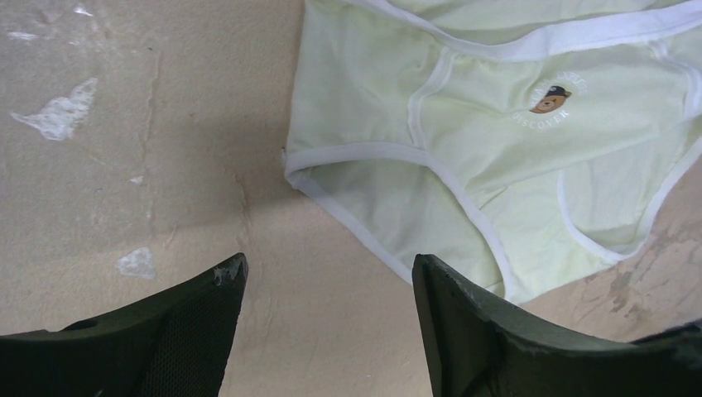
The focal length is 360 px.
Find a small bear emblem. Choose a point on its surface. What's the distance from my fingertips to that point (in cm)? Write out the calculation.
Where the fingertips would meet: at (337, 262), depth ~ 14.8 cm
Small bear emblem: at (556, 95), depth ~ 21.1 cm
Forward = object depth - fingertip depth = 21.1 - 14.8 = 6.3 cm
Right of the fingertips ~ 12.8 cm
Down from the fingertips ~ -8.9 cm
Distance = sqrt(forward**2 + right**2 + down**2) = sqrt(6.3**2 + 12.8**2 + (-8.9)**2) = 16.8 cm
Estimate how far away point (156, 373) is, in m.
0.079
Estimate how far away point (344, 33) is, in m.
0.157
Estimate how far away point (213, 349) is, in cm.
11.2
